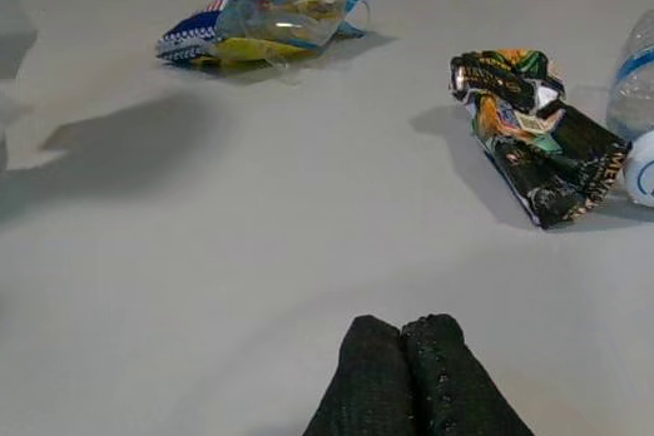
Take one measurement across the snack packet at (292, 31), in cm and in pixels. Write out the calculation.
Real span ≈ 14.5 cm
Opposite edges: (168, 31), (362, 31)
Span in pixels = 362 − 168 = 194 px
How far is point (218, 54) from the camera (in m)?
0.351
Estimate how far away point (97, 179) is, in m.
0.251
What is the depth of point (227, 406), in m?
0.150
